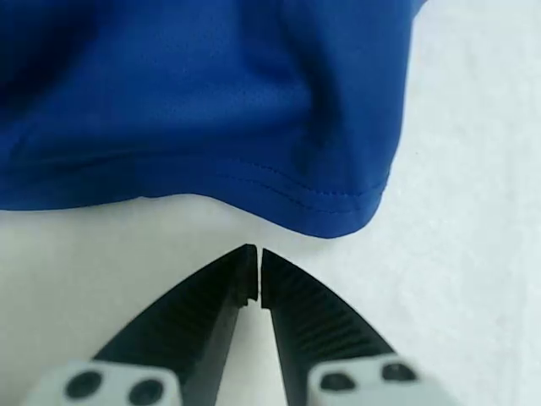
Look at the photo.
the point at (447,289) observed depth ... 13.7 cm
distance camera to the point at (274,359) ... 13.4 cm
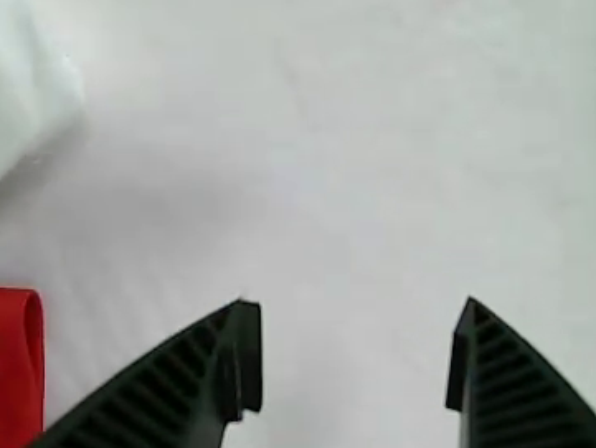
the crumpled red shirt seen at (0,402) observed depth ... 19.1 cm
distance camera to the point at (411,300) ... 18.8 cm
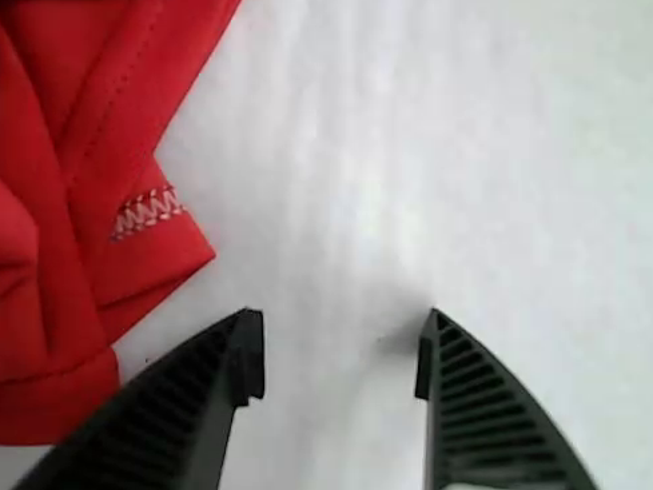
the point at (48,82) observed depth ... 11.0 cm
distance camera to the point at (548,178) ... 11.8 cm
